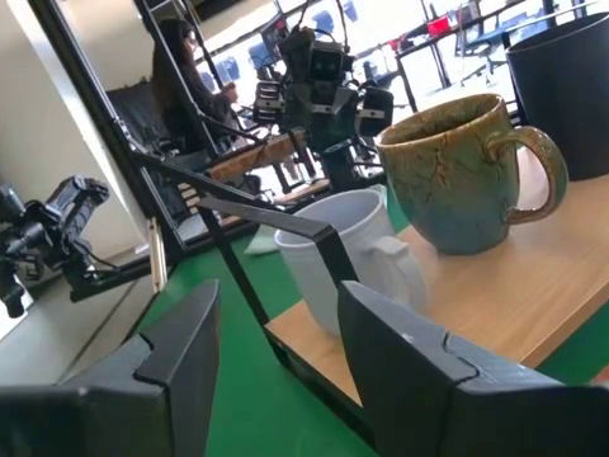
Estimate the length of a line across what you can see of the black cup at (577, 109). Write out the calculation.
Actual span ≈ 14.2 cm
Edge pixels: (557, 25), (593, 177)
Apparent span = √((593 - 557)² + (177 - 25)²) = 156 px
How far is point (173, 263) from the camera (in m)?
0.84
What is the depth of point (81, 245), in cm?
88.3
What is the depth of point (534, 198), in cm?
36.0
